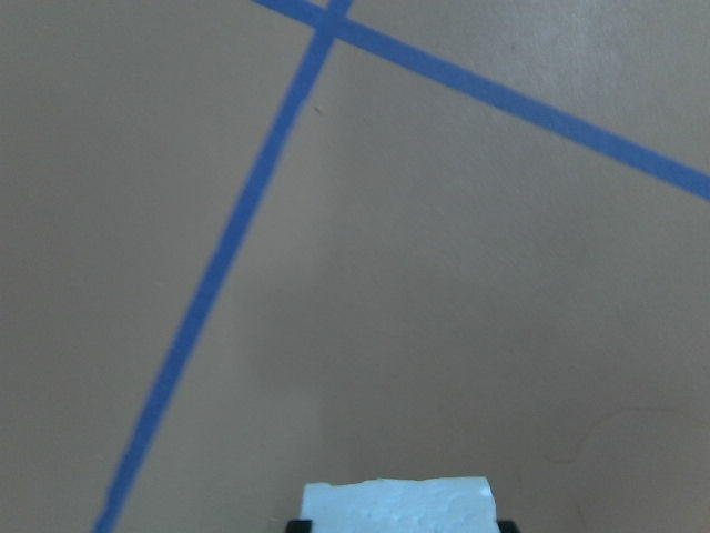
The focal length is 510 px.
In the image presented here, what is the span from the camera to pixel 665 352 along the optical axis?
9.39 inches

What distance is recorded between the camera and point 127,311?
250mm

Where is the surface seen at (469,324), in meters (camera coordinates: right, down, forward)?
(0.054, 0.028, 0.243)

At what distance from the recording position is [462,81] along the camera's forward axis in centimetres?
24.1

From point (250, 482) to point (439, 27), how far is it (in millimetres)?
235

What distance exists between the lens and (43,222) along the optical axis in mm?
253

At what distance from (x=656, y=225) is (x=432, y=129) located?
114 millimetres

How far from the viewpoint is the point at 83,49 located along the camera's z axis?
0.251 m

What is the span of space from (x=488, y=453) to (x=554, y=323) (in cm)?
6.9

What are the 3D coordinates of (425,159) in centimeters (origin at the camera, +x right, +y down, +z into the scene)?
(3.3, -5.0, 24.2)

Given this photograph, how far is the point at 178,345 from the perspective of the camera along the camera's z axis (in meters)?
0.248

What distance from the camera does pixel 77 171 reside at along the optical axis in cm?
25.2

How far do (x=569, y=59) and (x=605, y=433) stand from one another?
0.176 meters

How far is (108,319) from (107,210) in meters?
0.053

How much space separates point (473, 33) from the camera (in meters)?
0.241

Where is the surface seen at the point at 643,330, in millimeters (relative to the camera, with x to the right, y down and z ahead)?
(135, 31, 239)

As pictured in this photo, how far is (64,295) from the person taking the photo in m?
0.252

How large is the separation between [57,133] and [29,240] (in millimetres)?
54
